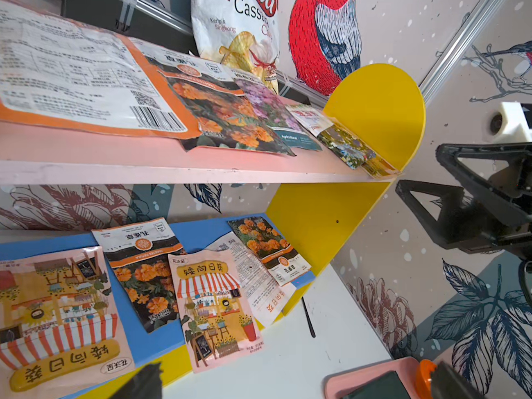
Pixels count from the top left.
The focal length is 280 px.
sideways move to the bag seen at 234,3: Left: 84 mm.
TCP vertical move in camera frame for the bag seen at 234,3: Up.
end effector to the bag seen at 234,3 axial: 396 mm.
